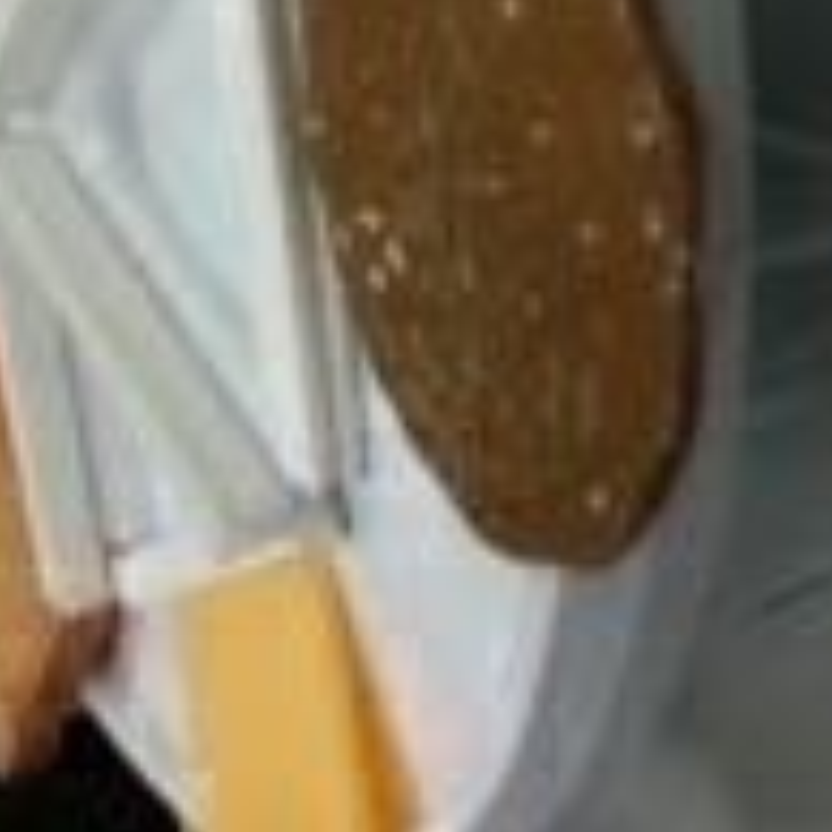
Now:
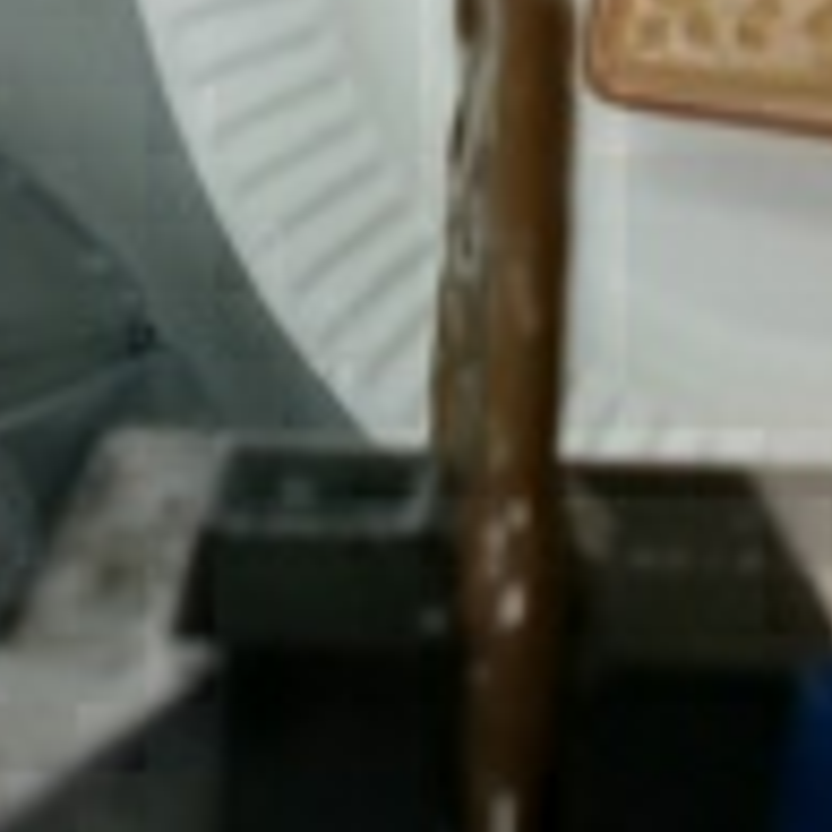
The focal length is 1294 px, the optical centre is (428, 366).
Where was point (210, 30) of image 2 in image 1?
out of view
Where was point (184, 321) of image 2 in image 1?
out of view
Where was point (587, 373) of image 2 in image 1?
out of view
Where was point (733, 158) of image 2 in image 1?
out of view
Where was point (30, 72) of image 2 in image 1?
out of view
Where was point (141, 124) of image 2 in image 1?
out of view
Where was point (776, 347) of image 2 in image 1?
out of view
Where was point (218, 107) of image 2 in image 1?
out of view
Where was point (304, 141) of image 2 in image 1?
out of view
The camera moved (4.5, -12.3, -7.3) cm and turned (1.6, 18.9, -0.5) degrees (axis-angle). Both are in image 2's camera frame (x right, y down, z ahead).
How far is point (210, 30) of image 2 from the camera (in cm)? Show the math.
In image 1: out of view, so can't triangulate
Depth by eye ≈ 20.2 cm
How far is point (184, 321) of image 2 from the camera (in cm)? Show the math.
In image 1: out of view, so can't triangulate
Depth by eye ≈ 24.8 cm
